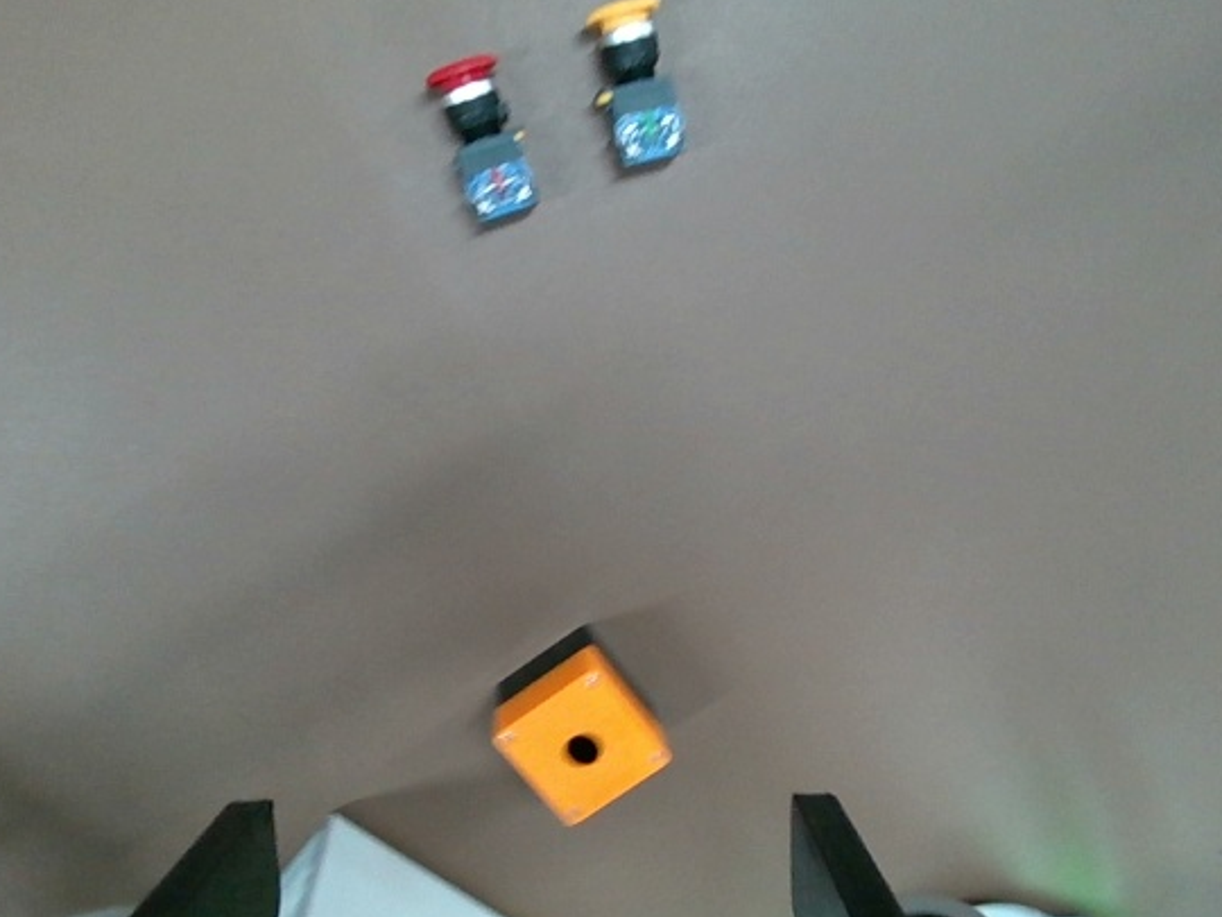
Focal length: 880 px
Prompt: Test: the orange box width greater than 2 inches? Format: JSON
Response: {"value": true}

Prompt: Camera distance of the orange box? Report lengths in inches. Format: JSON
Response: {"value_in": 20}

